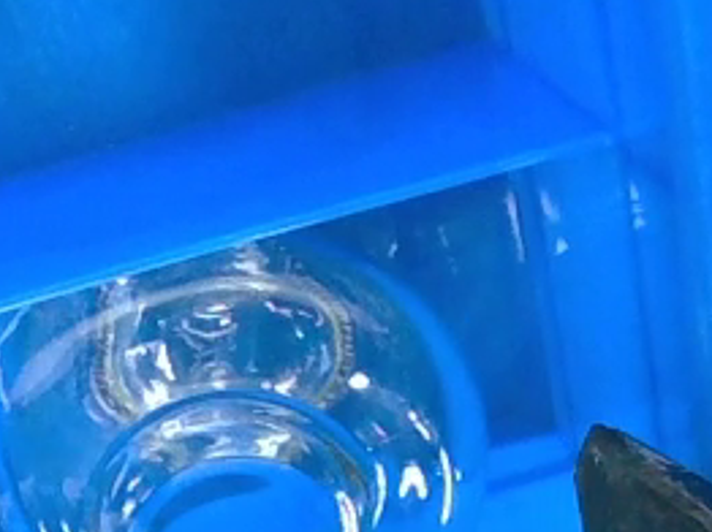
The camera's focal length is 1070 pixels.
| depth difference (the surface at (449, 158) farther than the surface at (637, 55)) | 2.1 cm |
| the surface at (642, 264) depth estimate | 13.8 cm |
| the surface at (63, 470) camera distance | 14.9 cm |
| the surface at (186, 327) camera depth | 14.7 cm |
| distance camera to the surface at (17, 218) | 16.6 cm |
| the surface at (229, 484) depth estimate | 14.0 cm |
